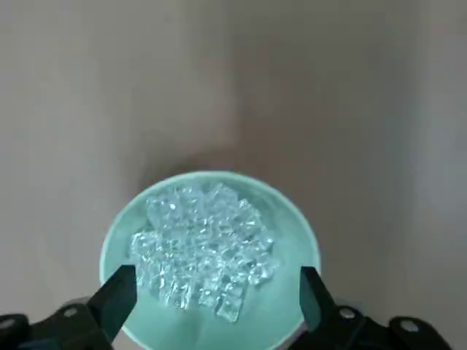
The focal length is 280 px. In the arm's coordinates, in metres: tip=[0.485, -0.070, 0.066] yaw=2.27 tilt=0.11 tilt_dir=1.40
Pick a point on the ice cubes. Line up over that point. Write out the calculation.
Ice cubes: at (203, 240)
Where the gripper would land: (219, 234)
Error right in the picture ≈ -0.011 m
Error up in the picture ≈ -0.005 m
Picture right, in the arm's axes = (cos(yaw), sin(yaw)) = (cos(2.27), sin(2.27)) = (-0.644, 0.765)
Picture up, in the arm's axes = (-sin(yaw), cos(yaw)) = (-0.765, -0.644)
Move = error right × picture right + error up × picture up = -0.011 × (-0.644, 0.765) + (-0.005) × (-0.765, -0.644) = (0.011, -0.005) m
Goal = tip + move = (0.485, -0.070) + (0.011, -0.005) = (0.496, -0.075) m
Distance to move = √(0.011² + (-0.005)²) = 0.012 m
Lined up before moving (within 0.02 m)? 0.012 < 0.02, so yes
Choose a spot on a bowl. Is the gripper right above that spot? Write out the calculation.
Bowl: at (291, 320)
Where the gripper would land: (219, 234)
Error right in the picture ≈ 0.046 m
Error up in the picture ≈ -0.045 m
Picture right, in the arm's axes = (cos(yaw), sin(yaw)) = (cos(2.27), sin(2.27)) = (-0.644, 0.765)
Picture up, in the arm's axes = (-sin(yaw), cos(yaw)) = (-0.765, -0.644)
Move = error right × picture right + error up × picture up = 0.046 × (-0.644, 0.765) + (-0.045) × (-0.765, -0.644) = (0.005, 0.064) m
Goal = tip + move = (0.485, -0.070) + (0.005, 0.064) = (0.490, -0.006) m
Distance to move = √(0.005² + 0.064²) = 0.064 m
Lined up (within 0.02 m)? 0.064 ≥ 0.02, so no
